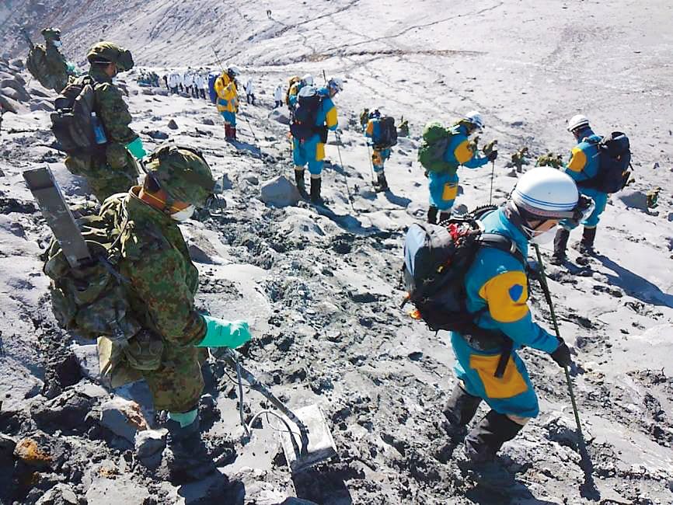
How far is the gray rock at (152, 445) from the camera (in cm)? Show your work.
Edges: (133, 443), (165, 443)
True size ~ 22.4 cm
Size in the image = 165 - 133 = 32 px
Focal length ~ 460 px
Depth = focal length * true size / size in the image = 460 * 22.4 / 32 = 322.0 cm
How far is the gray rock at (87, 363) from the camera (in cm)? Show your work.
Edges: (87, 344), (93, 379)
True size ~ 30.2 cm
Size in the image = sqrt((93 - 87)**2 + (379 - 344)**2) = 36 px
Depth = focal length * true size / size in the image = 460 * 30.2 / 36 = 385.9 cm
